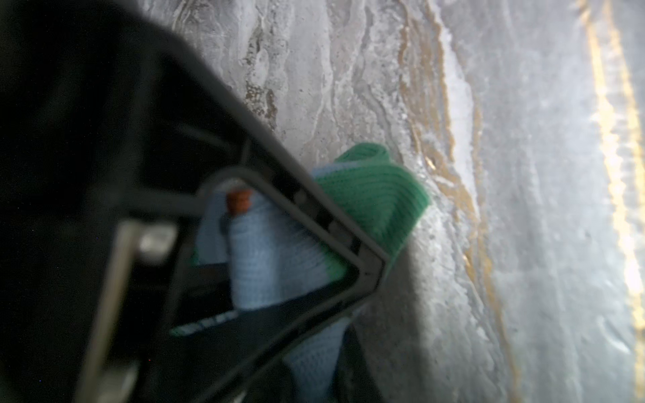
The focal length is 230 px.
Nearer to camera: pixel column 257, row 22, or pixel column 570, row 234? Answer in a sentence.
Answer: Pixel column 570, row 234 is nearer.
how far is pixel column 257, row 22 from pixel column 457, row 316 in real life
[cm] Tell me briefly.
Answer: About 14.6cm.
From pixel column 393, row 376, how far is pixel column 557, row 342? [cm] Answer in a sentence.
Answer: It's about 5.3cm.
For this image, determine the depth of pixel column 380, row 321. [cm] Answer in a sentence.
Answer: The depth is 8.9cm.
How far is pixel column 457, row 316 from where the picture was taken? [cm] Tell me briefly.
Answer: About 7.5cm.
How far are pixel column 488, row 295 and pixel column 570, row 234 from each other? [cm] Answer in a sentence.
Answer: The distance is about 2.6cm.
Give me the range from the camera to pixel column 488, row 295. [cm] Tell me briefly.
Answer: Looks like 7.1cm.
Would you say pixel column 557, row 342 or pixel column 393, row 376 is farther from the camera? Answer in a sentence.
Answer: That would be pixel column 393, row 376.
